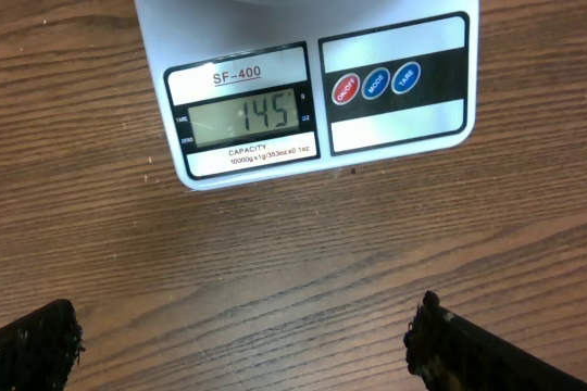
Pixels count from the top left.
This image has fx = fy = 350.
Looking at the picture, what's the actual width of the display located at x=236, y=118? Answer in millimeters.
About 18mm
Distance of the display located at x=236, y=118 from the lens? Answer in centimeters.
About 17.3cm
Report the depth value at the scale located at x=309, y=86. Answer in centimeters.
About 16.8cm
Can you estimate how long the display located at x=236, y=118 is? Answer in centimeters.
About 5.1cm
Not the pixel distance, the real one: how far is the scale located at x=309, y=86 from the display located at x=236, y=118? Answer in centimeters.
About 3.8cm
